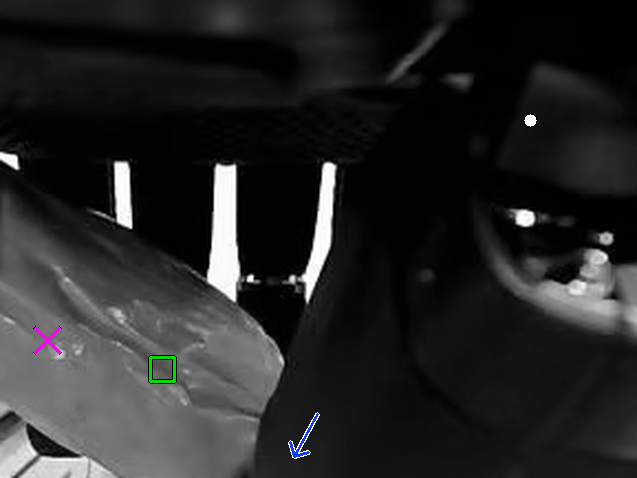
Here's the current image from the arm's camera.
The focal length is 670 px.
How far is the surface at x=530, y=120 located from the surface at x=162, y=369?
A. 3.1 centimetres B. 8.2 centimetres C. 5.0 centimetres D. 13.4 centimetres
C
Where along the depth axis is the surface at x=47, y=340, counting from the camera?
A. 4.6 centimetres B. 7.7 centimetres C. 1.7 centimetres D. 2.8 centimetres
B
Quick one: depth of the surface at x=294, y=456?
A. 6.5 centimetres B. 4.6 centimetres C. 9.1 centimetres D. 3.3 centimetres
A
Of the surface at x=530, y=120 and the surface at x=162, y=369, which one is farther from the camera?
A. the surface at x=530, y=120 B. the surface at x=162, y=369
B
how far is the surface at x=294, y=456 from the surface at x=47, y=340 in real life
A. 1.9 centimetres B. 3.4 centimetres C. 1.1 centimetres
B
